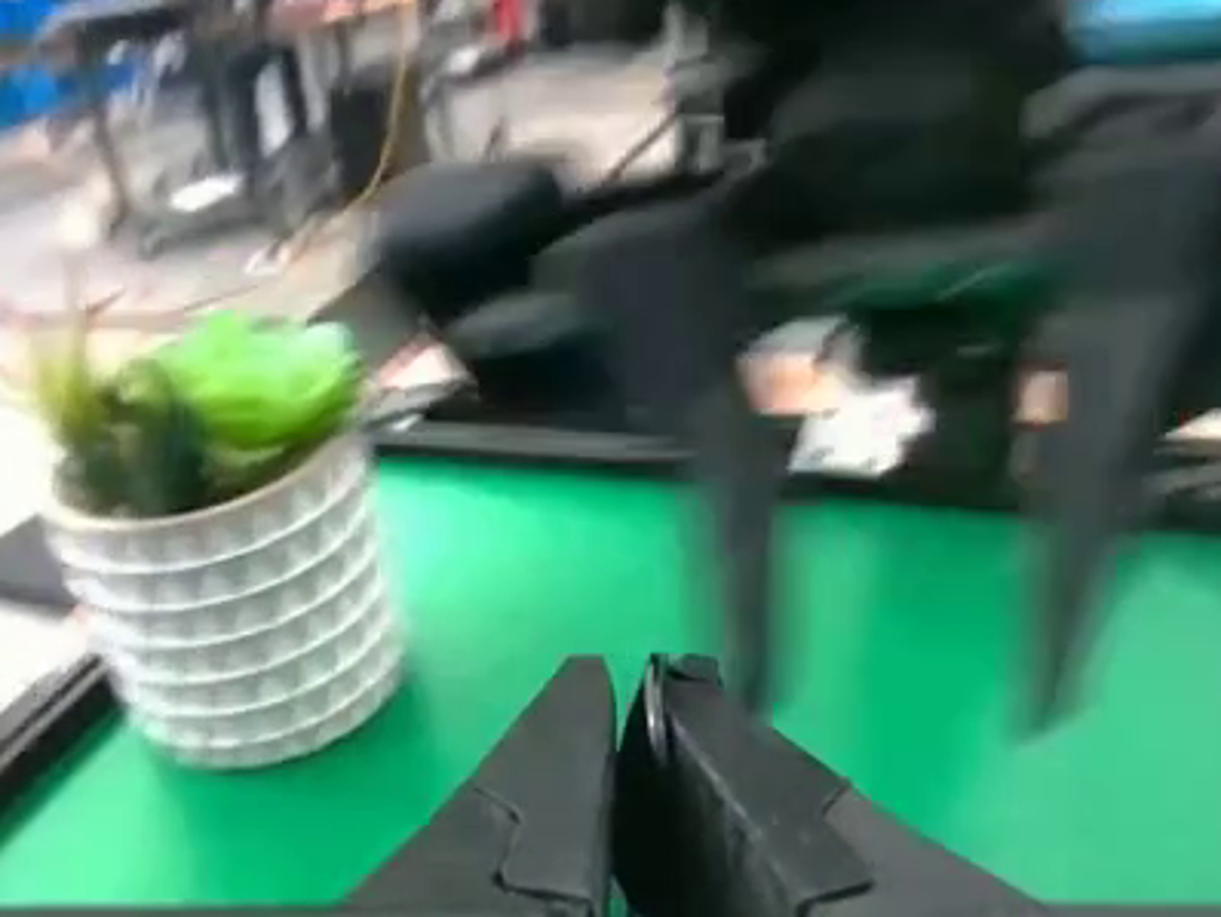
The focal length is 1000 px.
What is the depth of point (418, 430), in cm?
66.0
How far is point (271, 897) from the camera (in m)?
0.364
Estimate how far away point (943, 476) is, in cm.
52.4
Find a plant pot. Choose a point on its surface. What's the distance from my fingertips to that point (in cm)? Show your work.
Where the fingertips would meet: pixel (628, 701), depth ≈ 11.0 cm
Plant pot: pixel (231, 593), depth ≈ 37.5 cm
Forward = object depth - fingertip depth = 37.5 - 11.0 = 26.5 cm
Right of the fingertips ≈ -12.5 cm
Down from the fingertips ≈ 0.6 cm
Straight-line distance = √(forward² + right² + down²) = √(26.5² + (-12.5)² + 0.6²) = 29.3 cm
